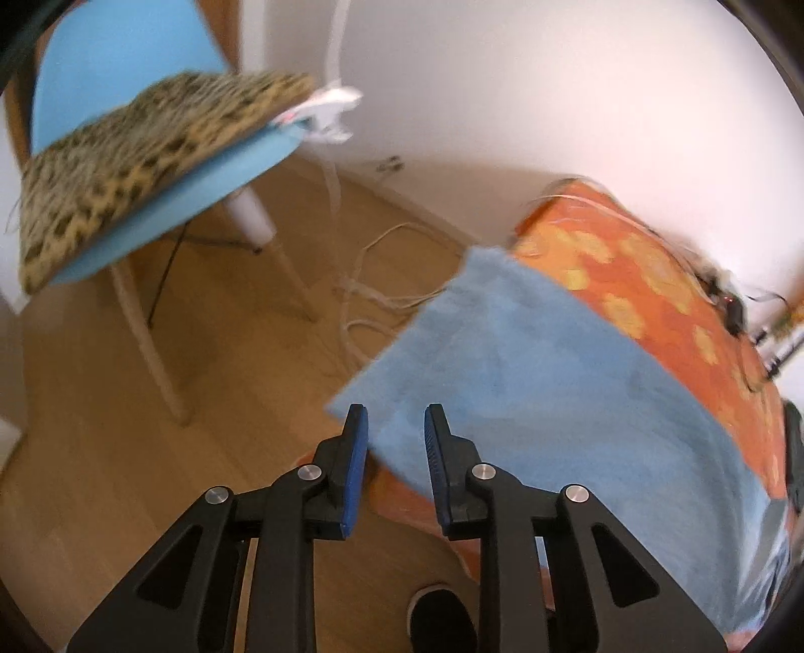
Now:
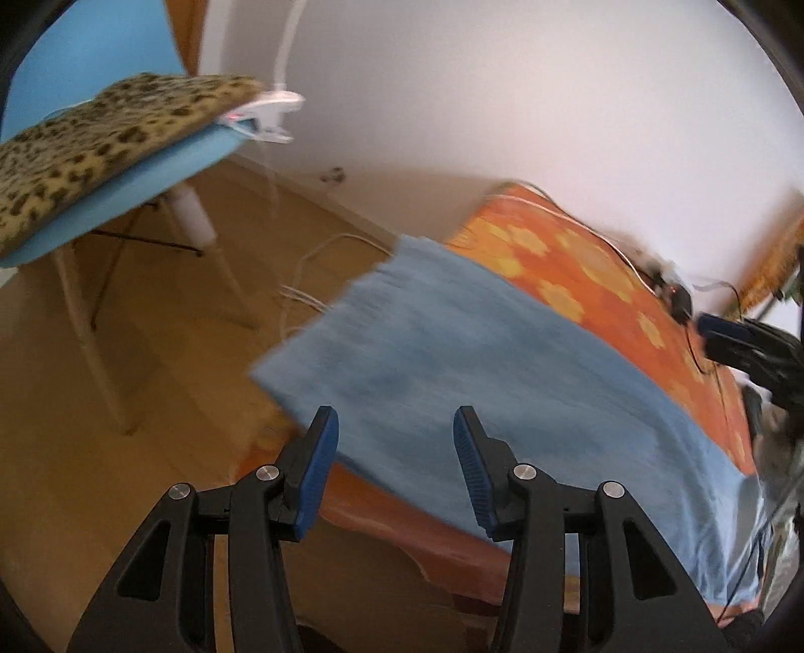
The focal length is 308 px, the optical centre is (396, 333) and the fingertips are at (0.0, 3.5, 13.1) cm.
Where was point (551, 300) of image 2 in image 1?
[615, 316]
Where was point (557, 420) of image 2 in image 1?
[607, 442]
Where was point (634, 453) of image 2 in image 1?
[673, 478]
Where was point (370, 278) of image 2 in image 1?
[442, 299]
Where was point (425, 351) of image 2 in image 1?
[494, 377]
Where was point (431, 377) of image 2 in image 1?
[498, 400]
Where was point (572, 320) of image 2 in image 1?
[634, 338]
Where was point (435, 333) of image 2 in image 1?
[505, 357]
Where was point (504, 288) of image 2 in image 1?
[571, 304]
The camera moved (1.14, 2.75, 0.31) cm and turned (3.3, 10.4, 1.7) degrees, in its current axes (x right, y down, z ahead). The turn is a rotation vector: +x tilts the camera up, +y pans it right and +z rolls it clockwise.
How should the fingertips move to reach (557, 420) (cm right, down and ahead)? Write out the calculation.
Same point in image 1: (607, 442)
Lens distortion: too large to triangulate
Depth ≈ 20.1 cm
Right of the camera ≈ 12.0 cm
Down from the camera ≈ 6.5 cm
Offset = (right, down, depth) - fingertips = (12.0, 6.5, 20.1) - (0.0, 3.5, 13.1) = (12.0, 3.0, 7.0) cm
Is that point where the fingertips would close? no
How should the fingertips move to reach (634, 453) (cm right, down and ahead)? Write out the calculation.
Same point in image 1: (673, 478)
Lens distortion: too large to triangulate
Depth ≈ 19.7 cm
Right of the camera ≈ 21.1 cm
Down from the camera ≈ 10.7 cm
Offset = (right, down, depth) - fingertips = (21.1, 10.7, 19.7) - (0.0, 3.5, 13.1) = (21.1, 7.2, 6.6) cm
Is that point where the fingertips would close? no
